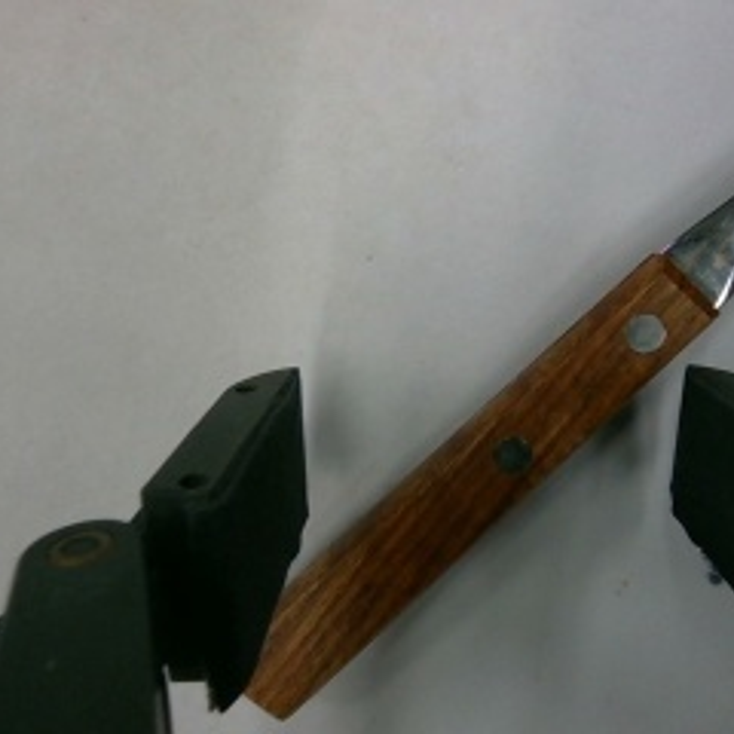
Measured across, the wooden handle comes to 1.5cm.
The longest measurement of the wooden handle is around 9.0cm.
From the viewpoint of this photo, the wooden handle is 10.8cm away.
